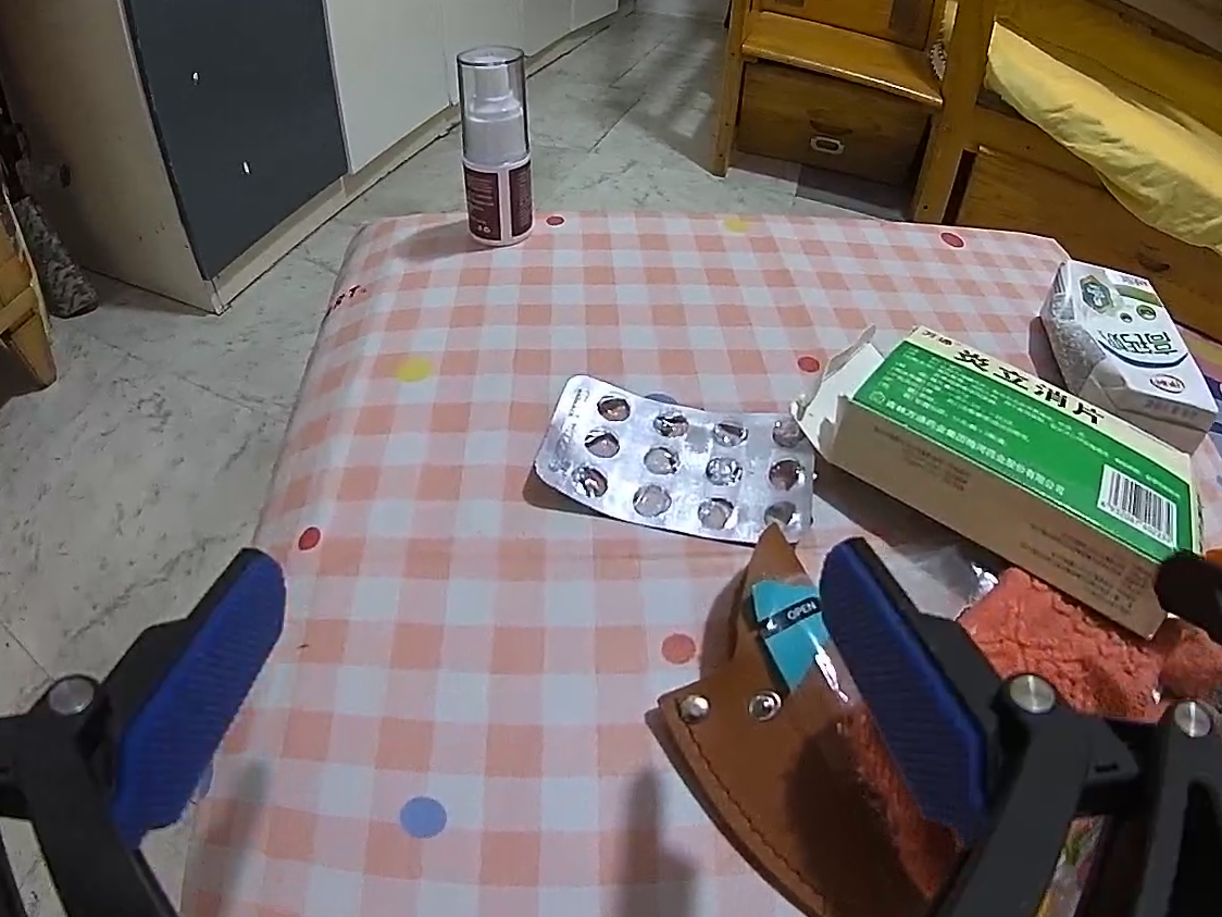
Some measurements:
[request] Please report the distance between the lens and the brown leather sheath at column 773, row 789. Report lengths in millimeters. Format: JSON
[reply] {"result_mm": 138}
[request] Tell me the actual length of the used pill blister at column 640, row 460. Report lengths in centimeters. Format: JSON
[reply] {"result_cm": 9.5}
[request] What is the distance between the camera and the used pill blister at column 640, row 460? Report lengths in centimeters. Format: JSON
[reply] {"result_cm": 22.8}
